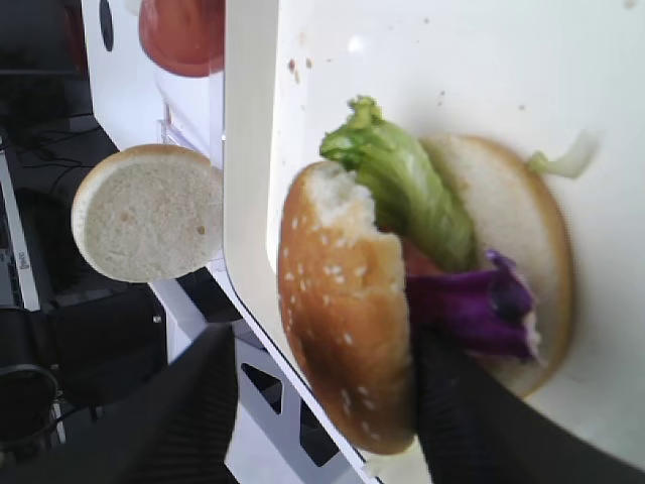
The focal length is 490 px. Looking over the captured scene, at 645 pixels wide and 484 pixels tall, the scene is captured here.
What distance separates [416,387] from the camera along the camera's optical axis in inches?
4.40

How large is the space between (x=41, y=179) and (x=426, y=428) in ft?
5.849

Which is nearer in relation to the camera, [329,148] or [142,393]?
[142,393]

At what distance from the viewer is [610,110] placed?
118 mm

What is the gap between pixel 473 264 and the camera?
141 mm

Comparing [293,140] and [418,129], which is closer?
[418,129]

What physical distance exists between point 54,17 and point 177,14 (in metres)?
2.612

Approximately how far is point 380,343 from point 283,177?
6.79 inches

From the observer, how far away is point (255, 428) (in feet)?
1.489

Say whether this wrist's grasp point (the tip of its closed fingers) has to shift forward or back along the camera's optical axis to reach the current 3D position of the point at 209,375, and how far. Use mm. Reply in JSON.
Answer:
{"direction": "back", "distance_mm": 23}

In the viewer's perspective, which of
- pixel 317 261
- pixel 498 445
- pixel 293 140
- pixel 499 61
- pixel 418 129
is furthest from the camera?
pixel 293 140

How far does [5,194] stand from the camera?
973 millimetres

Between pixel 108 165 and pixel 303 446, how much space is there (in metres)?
0.331

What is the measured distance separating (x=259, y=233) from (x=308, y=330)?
6.99 inches

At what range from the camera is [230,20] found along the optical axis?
23.4 cm

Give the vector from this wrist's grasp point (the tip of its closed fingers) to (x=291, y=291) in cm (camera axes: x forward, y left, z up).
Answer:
(0.5, 0.8, 1.6)

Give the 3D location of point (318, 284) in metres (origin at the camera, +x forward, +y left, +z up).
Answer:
(0.112, 0.001, -0.013)

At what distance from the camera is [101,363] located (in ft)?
1.412

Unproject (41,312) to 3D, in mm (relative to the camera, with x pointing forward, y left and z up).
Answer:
(438, 250, -75)

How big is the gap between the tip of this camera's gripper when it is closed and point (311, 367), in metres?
0.009

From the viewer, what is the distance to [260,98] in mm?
256

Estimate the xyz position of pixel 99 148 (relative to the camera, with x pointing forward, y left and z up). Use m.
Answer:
(2.833, 1.291, 0.446)

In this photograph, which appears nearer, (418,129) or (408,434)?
(408,434)

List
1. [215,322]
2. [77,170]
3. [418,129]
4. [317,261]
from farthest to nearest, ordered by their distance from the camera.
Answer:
1. [77,170]
2. [215,322]
3. [418,129]
4. [317,261]

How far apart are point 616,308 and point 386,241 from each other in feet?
0.216

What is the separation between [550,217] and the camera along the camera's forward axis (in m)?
0.130

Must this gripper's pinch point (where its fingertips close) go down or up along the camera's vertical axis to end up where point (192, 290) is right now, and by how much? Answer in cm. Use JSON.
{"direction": "down", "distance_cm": 2.7}
